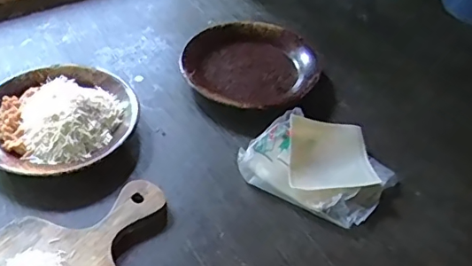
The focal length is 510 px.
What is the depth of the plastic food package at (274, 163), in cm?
58.3
